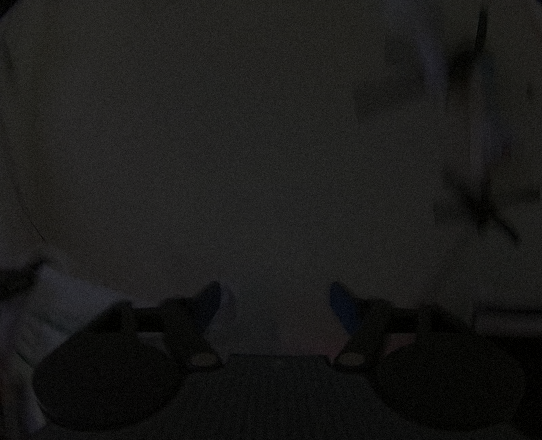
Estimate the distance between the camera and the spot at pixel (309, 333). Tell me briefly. It's roughly 41.6cm from the lens.
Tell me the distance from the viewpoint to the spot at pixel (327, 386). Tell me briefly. I'd say 4.8cm.
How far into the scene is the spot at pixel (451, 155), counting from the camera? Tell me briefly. I'd say 28.8cm.
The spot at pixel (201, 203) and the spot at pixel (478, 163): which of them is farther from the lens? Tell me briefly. the spot at pixel (201, 203)
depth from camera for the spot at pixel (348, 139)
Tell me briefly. Depth: 31.7cm.
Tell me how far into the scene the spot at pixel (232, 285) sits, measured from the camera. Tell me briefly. Somewhere near 42.0cm.
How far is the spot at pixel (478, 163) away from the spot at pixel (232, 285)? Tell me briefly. Estimated: 42.9cm.
